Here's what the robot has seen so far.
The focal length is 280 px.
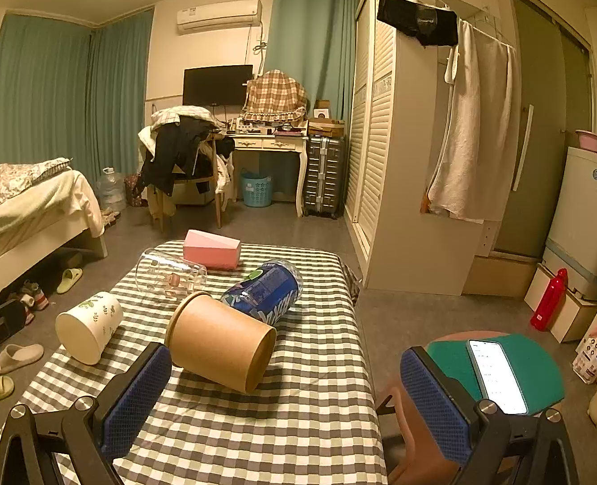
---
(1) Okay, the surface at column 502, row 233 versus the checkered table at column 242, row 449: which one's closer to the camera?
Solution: The checkered table at column 242, row 449.
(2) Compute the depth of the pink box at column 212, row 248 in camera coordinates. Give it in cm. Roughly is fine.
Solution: 46 centimetres.
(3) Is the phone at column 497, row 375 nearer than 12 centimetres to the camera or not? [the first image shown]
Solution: No.
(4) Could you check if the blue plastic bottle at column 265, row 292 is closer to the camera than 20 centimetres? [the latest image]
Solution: No.
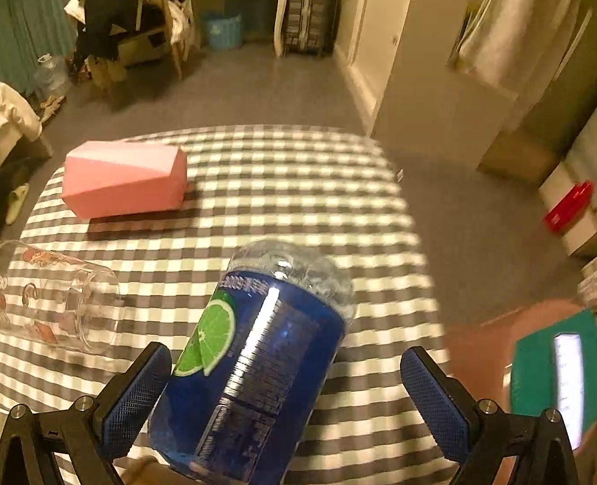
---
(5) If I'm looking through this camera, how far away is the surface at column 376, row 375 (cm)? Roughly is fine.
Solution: 15 centimetres.
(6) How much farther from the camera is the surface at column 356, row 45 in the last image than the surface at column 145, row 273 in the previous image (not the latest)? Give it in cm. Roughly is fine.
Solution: 93 centimetres.
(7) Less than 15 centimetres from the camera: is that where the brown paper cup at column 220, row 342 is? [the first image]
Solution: No.
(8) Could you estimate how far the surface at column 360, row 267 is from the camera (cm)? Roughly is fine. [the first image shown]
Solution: 164 centimetres.
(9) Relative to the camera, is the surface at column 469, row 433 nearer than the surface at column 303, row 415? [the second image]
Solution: Yes.
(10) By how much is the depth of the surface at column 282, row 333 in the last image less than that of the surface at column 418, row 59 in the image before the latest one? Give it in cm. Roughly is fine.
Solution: 86 centimetres.
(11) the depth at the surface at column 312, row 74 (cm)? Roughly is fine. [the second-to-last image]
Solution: 237 centimetres.
